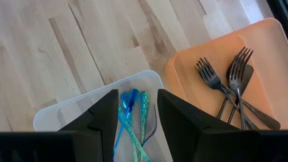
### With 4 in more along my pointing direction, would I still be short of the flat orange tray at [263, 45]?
yes

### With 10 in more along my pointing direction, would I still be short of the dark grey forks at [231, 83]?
no

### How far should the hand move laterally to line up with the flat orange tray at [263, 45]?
About 25.3 cm to the right.

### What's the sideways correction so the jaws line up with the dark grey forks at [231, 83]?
Close to 18.2 cm to the right.

